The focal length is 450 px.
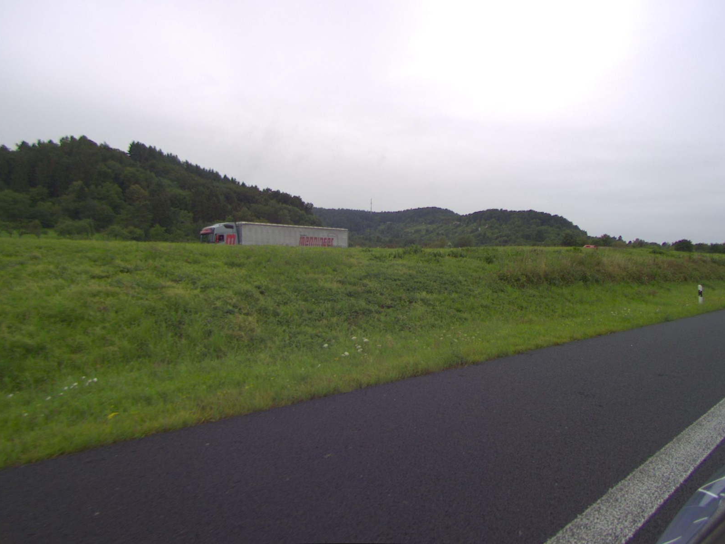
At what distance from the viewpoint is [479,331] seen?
984 cm

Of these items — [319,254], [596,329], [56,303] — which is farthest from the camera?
[319,254]

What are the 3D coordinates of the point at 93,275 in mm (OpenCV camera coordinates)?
(-6207, 81, 10208)

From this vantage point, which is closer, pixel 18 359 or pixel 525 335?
pixel 18 359

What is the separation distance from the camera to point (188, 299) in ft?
29.6

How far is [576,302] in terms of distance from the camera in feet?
58.6

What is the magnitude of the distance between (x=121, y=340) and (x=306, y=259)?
985 cm

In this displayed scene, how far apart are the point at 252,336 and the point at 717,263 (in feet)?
162

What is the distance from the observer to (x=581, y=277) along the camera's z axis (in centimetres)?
2120

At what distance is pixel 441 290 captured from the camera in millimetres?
14336

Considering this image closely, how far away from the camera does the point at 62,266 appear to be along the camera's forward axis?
35.0 ft

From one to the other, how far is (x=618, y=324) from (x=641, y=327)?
56cm

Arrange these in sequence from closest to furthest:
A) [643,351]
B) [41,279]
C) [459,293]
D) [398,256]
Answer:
[643,351]
[41,279]
[459,293]
[398,256]

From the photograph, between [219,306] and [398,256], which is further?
[398,256]

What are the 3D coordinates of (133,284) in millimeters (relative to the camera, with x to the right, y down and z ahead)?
(-4924, 271, 9563)

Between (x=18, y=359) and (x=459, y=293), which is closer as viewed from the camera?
(x=18, y=359)

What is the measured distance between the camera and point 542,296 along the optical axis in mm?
17177

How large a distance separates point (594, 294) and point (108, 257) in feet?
60.3

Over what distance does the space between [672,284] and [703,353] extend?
24.3 meters

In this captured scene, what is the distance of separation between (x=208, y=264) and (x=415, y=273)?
671 cm

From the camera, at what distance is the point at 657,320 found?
548 inches

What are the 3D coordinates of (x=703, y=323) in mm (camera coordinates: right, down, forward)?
(9781, 1433, 13201)

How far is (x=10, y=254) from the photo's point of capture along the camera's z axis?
448 inches
